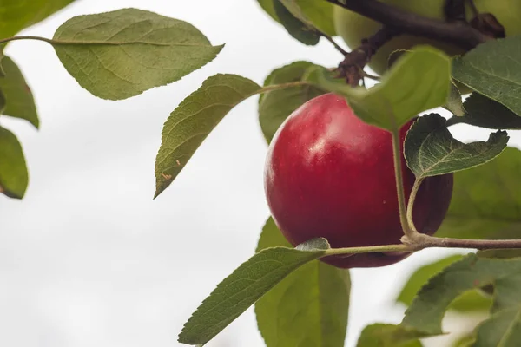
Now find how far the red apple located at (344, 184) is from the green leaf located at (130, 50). 4.1 inches
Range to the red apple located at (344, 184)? 16.3 inches
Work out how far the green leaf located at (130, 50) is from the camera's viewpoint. 17.3 inches
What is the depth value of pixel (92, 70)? 17.6 inches
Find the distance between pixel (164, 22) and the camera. 17.1 inches
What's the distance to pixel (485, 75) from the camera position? 15.7 inches
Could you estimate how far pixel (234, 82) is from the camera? 17.6 inches
